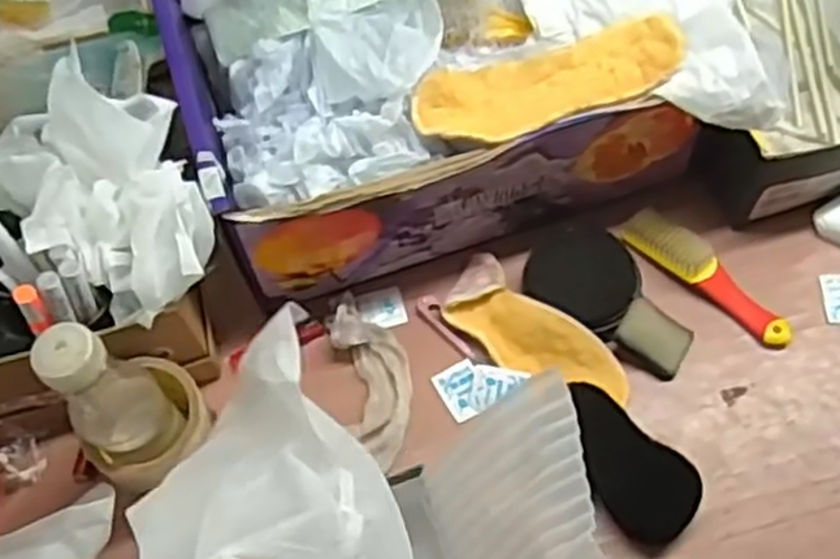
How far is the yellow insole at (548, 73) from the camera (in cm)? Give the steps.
Edge pixels: (412, 119), (684, 51)
Real span across the line of sight ≈ 20.8 cm
Span in pixels = √((684 - 412)² + (119 - 51)²) = 280 px
Focal length ≈ 910 px
Depth = focal length · real span / span in pixels = 910 · 20.8 / 280 = 67.6 cm
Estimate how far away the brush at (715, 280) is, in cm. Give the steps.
Edge pixels: (631, 216), (793, 336)
Real span across the line of sight ≈ 16.5 cm
Span in pixels = √((793 - 631)² + (336 - 216)²) = 202 px
Depth = focal length · real span / span in pixels = 910 · 16.5 / 202 = 74.3 cm
